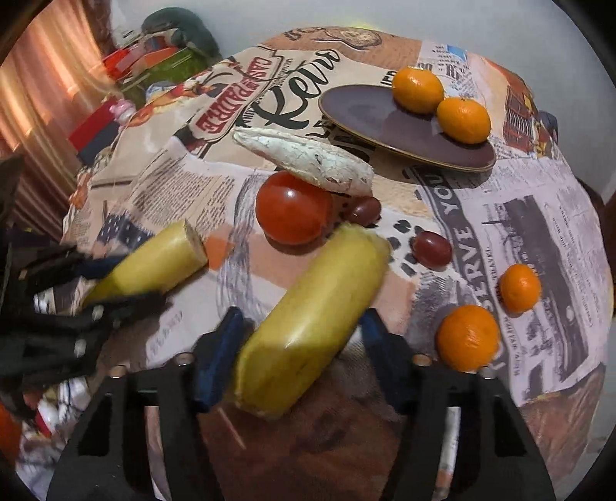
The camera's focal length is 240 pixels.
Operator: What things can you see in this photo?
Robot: There are orange fruits, a red tomato, small dark red fruits, yellowish-green cylindrical pieces, a whitish root-like item, a dark plate, a printed cloth and dark grippers.
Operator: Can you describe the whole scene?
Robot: A table with a printed cloth holds several pieces of produce and a plate. Dark gripper fingers reach in from the bottom edge, and another dark gripper is at the left. A curtain and some colorful items are in the background.
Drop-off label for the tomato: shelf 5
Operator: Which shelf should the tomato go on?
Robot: The tomato should go on shelf 5.
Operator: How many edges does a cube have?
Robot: Twelve edges
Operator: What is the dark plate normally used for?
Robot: It is normally used for holding or serving food.
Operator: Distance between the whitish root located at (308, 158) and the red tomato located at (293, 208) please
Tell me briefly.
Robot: They're about 29 mm apart.
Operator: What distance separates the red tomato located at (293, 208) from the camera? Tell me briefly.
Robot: Roughly 129 mm from the viewpoint.
